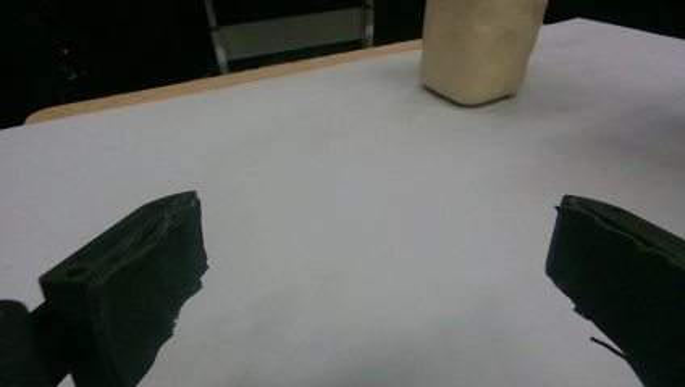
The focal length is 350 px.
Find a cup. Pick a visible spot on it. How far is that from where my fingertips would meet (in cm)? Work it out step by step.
Where the fingertips would meet: pixel (372, 217), depth ≈ 11.4 cm
Cup: pixel (479, 44), depth ≈ 29.1 cm
Ahead = object depth - fingertip depth = 29.1 - 11.4 = 17.7 cm
Right of the fingertips ≈ 10.4 cm
Down from the fingertips ≈ -13.3 cm
Straight-line distance = √(ahead² + right² + down²) = √(17.7² + 10.4² + (-13.3)²) = 24.5 cm
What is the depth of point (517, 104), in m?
0.335
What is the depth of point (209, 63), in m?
1.611
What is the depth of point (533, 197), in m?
0.228
